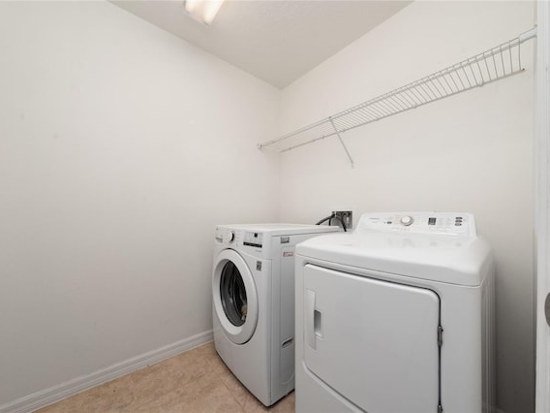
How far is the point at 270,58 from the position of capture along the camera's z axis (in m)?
2.00

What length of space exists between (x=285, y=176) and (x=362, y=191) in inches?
36.6

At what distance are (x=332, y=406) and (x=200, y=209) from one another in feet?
4.98

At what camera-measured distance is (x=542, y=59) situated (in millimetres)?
378

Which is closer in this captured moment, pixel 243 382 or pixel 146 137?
pixel 243 382

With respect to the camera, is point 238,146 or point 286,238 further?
point 238,146

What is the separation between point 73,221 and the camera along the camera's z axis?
1.38 meters

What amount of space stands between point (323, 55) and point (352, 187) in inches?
47.1

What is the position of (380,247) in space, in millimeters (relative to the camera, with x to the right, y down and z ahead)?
(397, 154, 824)

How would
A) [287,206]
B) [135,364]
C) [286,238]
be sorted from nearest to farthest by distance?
1. [286,238]
2. [135,364]
3. [287,206]

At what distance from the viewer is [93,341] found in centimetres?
142

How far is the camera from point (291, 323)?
1.32 meters

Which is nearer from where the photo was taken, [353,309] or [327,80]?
[353,309]

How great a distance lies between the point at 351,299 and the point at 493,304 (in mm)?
693

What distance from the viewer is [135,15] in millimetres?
1610

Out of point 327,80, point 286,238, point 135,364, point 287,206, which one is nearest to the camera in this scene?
point 286,238

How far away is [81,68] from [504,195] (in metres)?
2.51

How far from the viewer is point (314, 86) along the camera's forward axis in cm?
210

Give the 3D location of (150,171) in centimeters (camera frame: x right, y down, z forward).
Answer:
(-90, -26, 165)

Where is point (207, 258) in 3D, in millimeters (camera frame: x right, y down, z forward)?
(-557, 434, 1892)

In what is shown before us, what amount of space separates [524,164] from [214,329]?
210 cm

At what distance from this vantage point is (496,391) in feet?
3.56

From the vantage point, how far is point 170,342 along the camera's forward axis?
1.70 m
